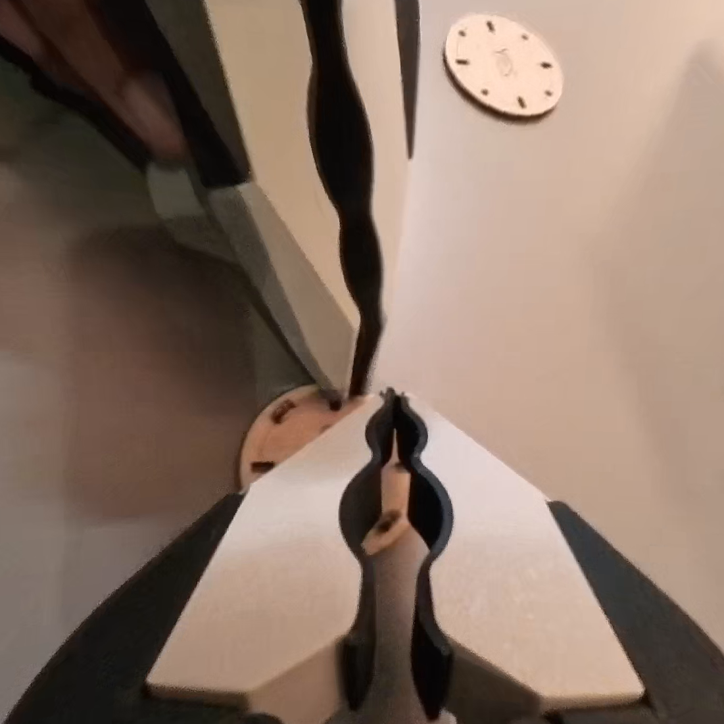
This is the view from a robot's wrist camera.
What's the 3D distance the spot at pixel (404, 404) to the spot at pixel (452, 217)? In millimeters, please.
=> 102 mm
Estimate depth: the spot at pixel (452, 217). In millimeters, please.
=> 203 mm
Out of the spot at pixel (173, 242) and the spot at pixel (404, 404), which is closer in?
=> the spot at pixel (404, 404)
Estimate the distance between the camera and the spot at pixel (344, 27). In millimeters, please.
=> 134 mm
dist the spot at pixel (67, 185) to the spot at pixel (479, 603)? In millimeters, please.
=> 171 mm
Quick check: how far is the spot at pixel (173, 242) from the spot at pixel (344, 27)? In millimeters, please.
=> 78 mm
